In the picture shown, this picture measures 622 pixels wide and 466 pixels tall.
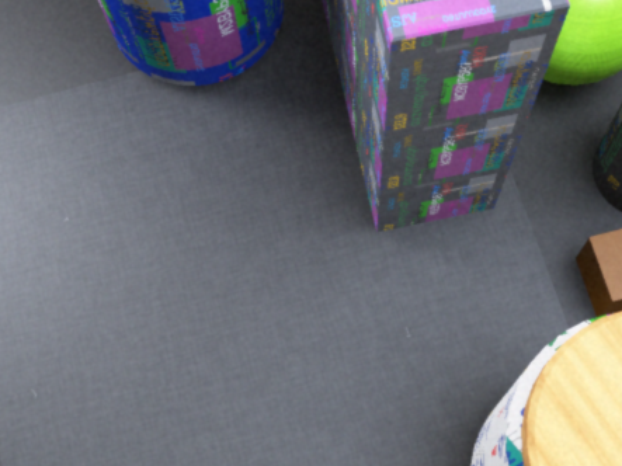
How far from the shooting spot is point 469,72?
32.8cm

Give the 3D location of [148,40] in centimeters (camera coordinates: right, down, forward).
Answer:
(-7.0, -8.3, 44.4)

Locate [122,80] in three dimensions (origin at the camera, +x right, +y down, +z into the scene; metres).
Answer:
(-0.089, -0.072, 0.488)

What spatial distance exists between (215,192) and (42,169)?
0.081m

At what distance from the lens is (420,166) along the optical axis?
0.394 metres

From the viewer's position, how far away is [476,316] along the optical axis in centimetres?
44.4

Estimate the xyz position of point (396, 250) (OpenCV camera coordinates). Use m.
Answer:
(0.038, 0.008, 0.455)

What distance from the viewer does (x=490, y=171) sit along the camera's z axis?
415 millimetres

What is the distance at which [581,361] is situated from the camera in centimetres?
31.0

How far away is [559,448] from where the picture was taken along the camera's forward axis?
0.989 feet

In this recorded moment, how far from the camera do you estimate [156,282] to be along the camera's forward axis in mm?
454

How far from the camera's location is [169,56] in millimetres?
454

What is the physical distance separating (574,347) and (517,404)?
2.8cm

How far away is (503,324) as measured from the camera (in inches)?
17.42
